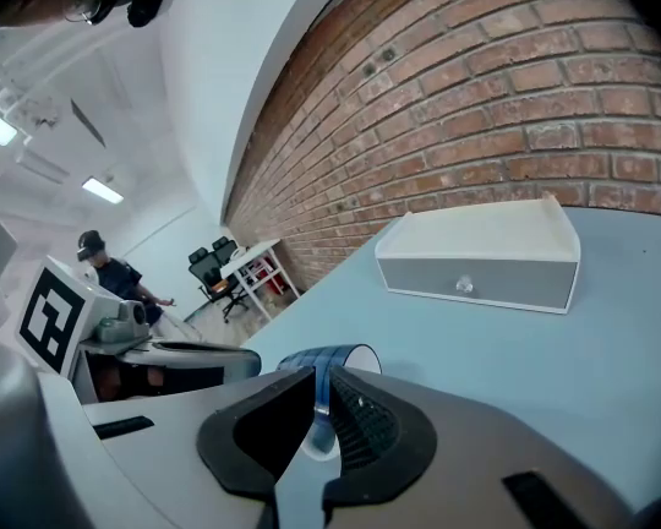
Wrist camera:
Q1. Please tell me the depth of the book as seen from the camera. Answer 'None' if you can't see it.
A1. None

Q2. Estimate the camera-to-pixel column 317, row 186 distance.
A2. 815 millimetres

